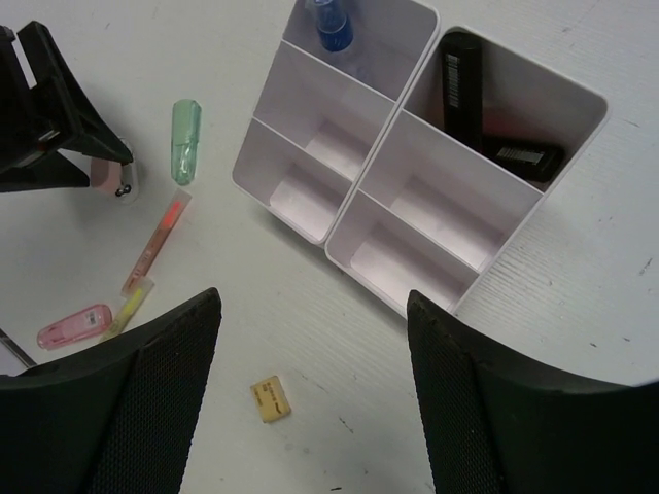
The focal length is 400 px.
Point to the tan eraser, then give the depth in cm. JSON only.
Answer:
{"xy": [271, 398], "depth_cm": 33.6}

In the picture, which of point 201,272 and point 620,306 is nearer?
point 620,306

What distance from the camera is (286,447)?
336 millimetres

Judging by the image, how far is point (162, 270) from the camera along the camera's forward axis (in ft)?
1.29

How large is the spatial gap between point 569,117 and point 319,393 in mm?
265

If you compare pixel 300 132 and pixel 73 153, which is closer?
pixel 300 132

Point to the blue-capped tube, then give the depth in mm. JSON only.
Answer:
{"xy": [332, 26], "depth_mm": 256}

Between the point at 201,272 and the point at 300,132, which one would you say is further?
the point at 201,272

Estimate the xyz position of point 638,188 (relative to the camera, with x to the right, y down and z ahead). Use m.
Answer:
(0.233, -0.048, 0.300)

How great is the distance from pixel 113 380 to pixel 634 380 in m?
0.34

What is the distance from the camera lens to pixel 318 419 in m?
0.33

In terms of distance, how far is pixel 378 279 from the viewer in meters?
0.34

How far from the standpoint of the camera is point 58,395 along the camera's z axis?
6.2cm

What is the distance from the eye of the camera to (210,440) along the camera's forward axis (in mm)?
353

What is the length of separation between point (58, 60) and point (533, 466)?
0.41 metres

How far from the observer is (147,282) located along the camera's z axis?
15.42 inches

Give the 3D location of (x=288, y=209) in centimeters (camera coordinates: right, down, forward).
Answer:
(-3.7, -4.0, 36.6)

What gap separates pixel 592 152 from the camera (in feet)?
1.03
